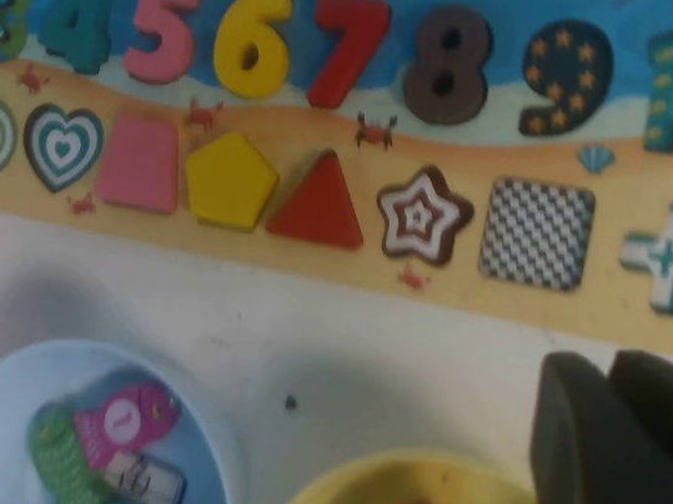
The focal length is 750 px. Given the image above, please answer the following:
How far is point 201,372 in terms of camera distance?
1.010ft

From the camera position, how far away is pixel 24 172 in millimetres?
338

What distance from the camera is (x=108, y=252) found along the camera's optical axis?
0.324 metres

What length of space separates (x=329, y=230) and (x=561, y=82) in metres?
0.101

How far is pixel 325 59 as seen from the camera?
0.992ft

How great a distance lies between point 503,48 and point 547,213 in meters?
0.064

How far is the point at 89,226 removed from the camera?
0.327m

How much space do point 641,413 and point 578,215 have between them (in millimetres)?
191

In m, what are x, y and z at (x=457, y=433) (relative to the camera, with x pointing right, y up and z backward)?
(0.044, -0.067, -0.279)

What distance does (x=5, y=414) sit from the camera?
295 millimetres

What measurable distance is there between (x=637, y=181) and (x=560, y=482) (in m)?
0.196

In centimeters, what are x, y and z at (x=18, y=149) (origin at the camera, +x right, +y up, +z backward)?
(-14.4, 4.7, -34.0)

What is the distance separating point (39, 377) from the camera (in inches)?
11.71

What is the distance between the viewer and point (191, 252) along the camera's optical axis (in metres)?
0.313

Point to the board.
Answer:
(506, 300)
